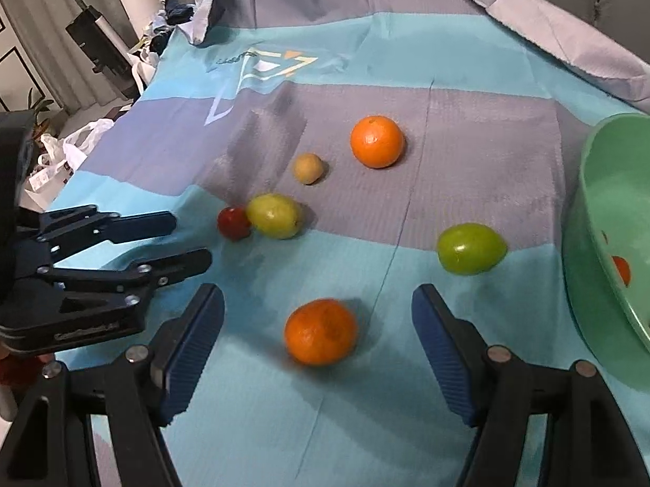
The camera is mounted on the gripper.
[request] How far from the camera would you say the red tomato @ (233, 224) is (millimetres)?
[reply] About 249 millimetres.
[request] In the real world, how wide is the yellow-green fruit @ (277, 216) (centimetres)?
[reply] About 3.3 centimetres.
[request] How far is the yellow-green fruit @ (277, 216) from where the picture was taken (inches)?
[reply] About 9.3 inches.
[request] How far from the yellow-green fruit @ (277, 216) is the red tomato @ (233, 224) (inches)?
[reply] About 1.6 inches.
